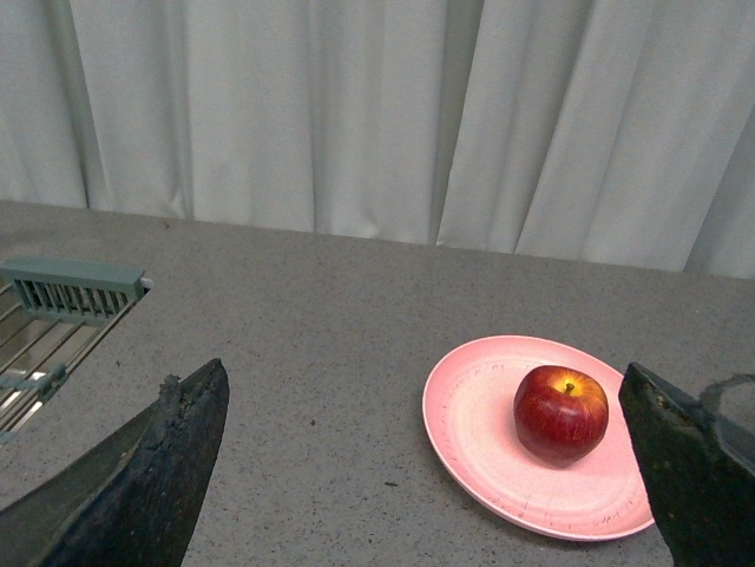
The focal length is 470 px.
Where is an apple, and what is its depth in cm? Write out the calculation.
Location: (559, 402)
Opposite edges: (544, 460), (574, 370)
Span in the image = √((574 − 544)² + (460 − 370)²) = 95 px
Real span ≈ 8.1 cm
Distance = focal length × real span ÷ span in the image = 470 × 8.1 ÷ 95 = 40.1 cm
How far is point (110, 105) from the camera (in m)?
0.690
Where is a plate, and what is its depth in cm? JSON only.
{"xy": [593, 499], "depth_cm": 39.0}
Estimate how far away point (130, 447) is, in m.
0.071
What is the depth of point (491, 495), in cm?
38.4
